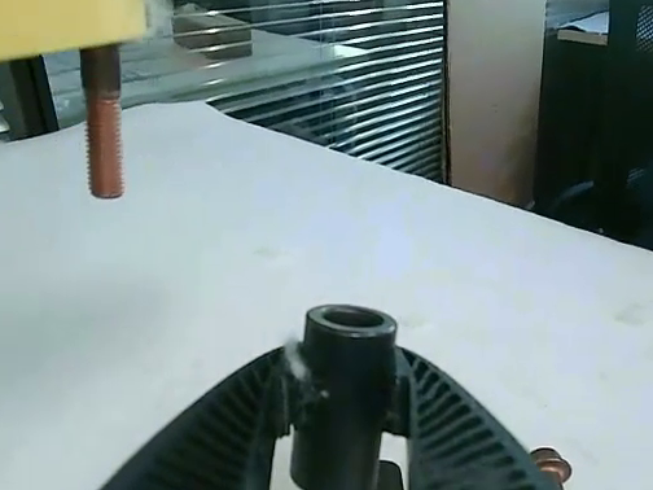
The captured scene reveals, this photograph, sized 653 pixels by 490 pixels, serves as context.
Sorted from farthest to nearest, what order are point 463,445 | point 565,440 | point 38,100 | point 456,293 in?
point 38,100 → point 456,293 → point 565,440 → point 463,445

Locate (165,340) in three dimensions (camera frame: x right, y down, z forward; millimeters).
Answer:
(-91, 54, 337)

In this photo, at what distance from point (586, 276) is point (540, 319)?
6.8 cm

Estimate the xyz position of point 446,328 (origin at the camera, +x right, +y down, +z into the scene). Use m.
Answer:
(0.071, 0.050, 0.343)

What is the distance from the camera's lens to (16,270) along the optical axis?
41.3 centimetres

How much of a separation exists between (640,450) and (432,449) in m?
0.23

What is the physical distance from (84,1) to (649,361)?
1.057ft

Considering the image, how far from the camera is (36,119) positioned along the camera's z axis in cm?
73.2

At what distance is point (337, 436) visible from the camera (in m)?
0.12

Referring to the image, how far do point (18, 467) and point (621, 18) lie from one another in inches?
29.77

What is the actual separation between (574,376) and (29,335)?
0.31 metres

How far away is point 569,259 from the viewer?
16.27 inches

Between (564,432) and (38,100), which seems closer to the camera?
(564,432)

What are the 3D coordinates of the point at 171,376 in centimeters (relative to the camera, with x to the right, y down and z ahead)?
(-8.2, 7.0, 31.2)

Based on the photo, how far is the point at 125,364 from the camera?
1.047ft

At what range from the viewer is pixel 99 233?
45.5 centimetres

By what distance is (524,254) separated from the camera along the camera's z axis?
0.42 metres

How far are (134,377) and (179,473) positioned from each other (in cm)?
23.6

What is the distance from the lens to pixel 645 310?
1.179 ft

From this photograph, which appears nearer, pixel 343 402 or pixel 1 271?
pixel 343 402

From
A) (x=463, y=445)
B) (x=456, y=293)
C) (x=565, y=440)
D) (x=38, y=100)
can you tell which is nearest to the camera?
(x=463, y=445)

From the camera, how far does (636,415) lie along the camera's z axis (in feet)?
0.93

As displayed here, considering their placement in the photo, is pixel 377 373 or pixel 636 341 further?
pixel 636 341
